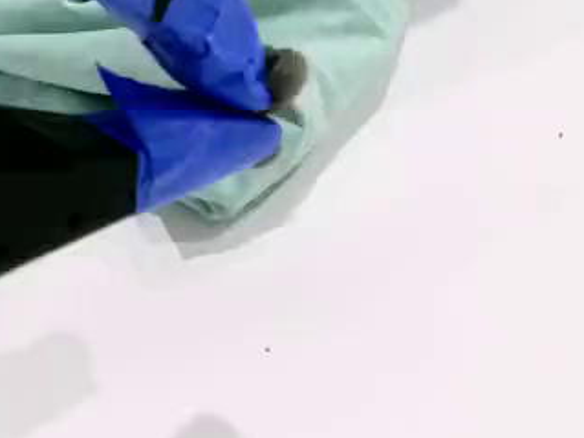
farther from camera: pixel (583, 74) than pixel (235, 372)? (Y/N) Y
From the camera's point of view, is pixel (497, 101) or pixel (486, 244) farther away? Reply in plain English. The more distant is pixel (497, 101).
I need to know: is pixel (240, 305) over 20 centimetres from the camera? (Y/N) N
i need the depth for pixel (522, 125)
Reply in plain English. Pixel (522, 125) sits about 19.7 centimetres away.
If I'm looking through this camera, how far away is pixel (520, 186)? Reply in plain English. Maybe 17.8 centimetres.
What's the spatial distance between pixel (520, 186) and pixel (583, 74)? Reply in plain English. Approximately 5.7 centimetres.
